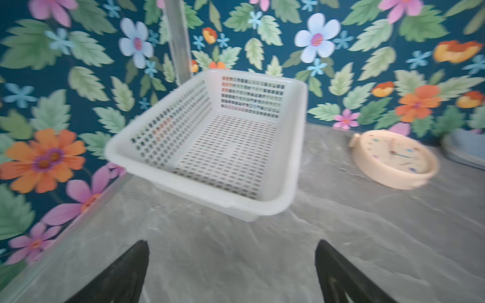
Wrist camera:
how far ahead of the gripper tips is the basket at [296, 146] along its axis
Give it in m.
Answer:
0.156 meters
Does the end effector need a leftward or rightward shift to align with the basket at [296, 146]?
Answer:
right
